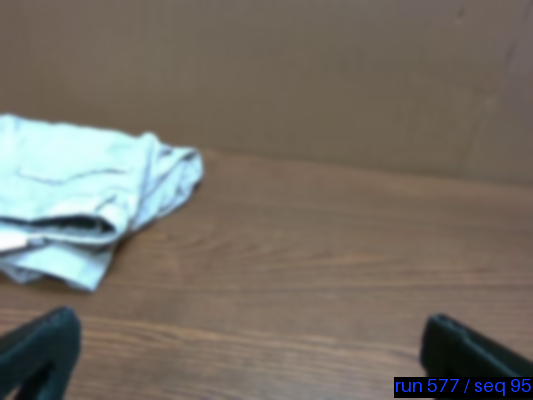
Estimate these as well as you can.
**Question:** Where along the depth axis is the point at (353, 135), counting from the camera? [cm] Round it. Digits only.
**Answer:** 62

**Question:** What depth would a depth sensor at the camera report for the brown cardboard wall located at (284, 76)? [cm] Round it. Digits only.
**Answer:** 56

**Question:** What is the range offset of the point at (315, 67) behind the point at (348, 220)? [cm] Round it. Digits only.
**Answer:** 8

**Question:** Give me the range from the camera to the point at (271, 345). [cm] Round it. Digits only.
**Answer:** 29

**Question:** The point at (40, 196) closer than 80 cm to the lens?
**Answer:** Yes

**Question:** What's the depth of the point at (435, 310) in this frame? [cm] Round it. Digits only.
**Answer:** 35

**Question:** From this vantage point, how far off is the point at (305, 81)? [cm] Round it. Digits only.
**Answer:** 57

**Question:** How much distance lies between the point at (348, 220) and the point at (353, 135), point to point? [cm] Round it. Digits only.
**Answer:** 20

